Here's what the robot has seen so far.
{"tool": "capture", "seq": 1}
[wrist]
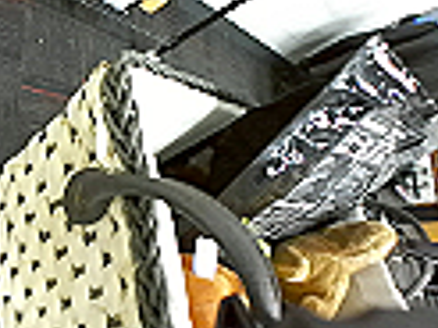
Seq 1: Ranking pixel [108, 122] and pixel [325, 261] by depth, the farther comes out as pixel [325, 261].
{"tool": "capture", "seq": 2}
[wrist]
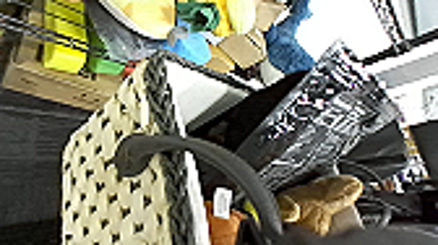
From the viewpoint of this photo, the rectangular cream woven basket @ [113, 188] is 173 mm away.
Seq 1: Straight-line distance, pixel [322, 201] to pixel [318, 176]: 52 mm.
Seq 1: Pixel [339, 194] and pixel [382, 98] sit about 117 mm from each other.
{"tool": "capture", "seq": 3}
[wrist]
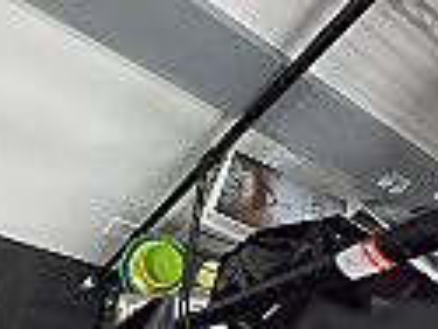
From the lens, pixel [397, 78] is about 545 mm away.
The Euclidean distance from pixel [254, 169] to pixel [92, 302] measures 1009 mm.
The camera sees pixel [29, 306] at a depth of 1127 mm.
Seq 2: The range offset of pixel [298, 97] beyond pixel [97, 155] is 44 mm.
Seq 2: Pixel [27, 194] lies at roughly 383 mm from the camera.
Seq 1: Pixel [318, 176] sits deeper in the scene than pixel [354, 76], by 53 mm.
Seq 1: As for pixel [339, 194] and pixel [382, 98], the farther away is pixel [339, 194].
